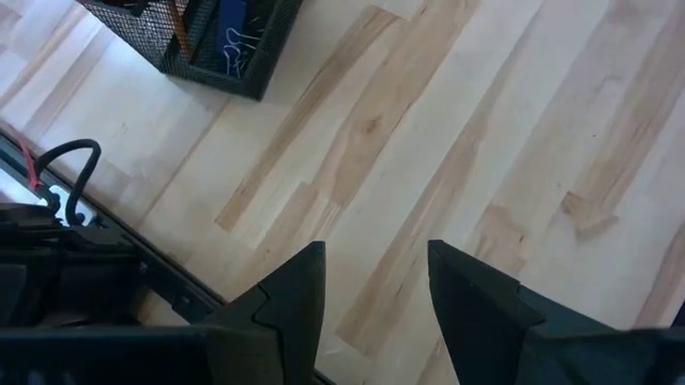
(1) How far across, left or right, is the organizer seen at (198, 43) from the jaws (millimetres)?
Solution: For the organizer seen at (198, 43): 132 mm left.
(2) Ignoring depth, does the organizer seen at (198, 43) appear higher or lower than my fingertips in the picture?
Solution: In the picture, the organizer seen at (198, 43) appears higher than the fingertips.
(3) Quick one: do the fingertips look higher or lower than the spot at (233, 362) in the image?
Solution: The fingertips are higher in the image.
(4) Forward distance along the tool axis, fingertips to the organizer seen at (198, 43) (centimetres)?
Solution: About 21.0 cm, forward only.
